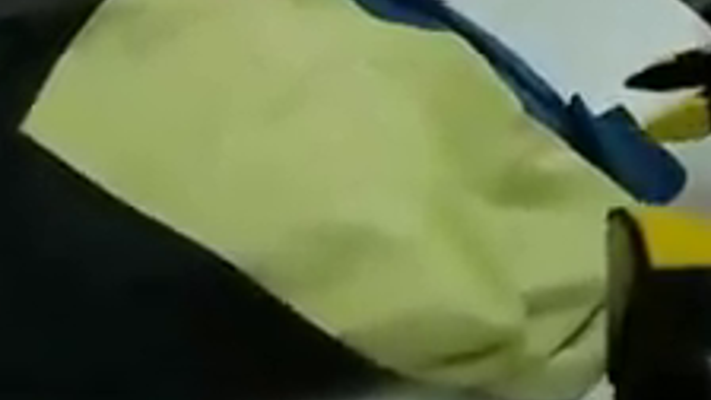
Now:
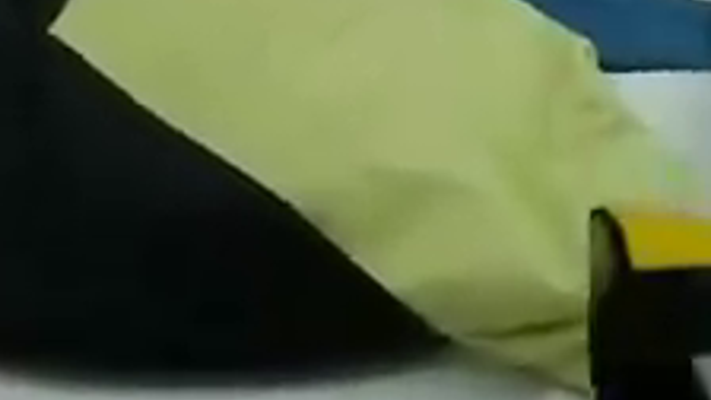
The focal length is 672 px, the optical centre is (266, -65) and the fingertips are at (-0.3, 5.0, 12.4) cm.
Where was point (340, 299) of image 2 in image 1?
[286, 346]
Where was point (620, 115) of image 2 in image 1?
[557, 164]
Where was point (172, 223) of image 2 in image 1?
[132, 289]
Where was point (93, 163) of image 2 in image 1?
[64, 240]
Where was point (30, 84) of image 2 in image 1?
[5, 176]
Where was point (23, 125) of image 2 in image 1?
[0, 211]
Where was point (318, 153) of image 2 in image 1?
[263, 219]
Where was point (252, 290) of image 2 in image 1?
[207, 339]
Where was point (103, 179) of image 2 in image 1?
[72, 253]
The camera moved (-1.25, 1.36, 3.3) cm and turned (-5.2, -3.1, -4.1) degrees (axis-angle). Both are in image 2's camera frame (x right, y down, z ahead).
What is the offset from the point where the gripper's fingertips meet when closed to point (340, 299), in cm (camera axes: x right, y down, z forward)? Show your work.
In image 1: (286, 346)
Lens distortion: too large to triangulate
Estimated depth: about 16.9 cm
Right of the camera: about 2.1 cm
Down from the camera: about 10.3 cm
Offset = (right, down, depth) - fingertips = (2.1, 10.3, 16.9) - (-0.3, 5.0, 12.4) = (2.4, 5.3, 4.5) cm
Between the fingers? no
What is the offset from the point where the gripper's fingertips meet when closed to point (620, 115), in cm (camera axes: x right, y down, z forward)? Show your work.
In image 1: (557, 164)
Lens distortion: too large to triangulate
Estimated depth: about 29.8 cm
Right of the camera: about 18.0 cm
Down from the camera: about 9.2 cm
Offset = (right, down, depth) - fingertips = (18.0, 9.2, 29.8) - (-0.3, 5.0, 12.4) = (18.3, 4.2, 17.4) cm
Between the fingers? no
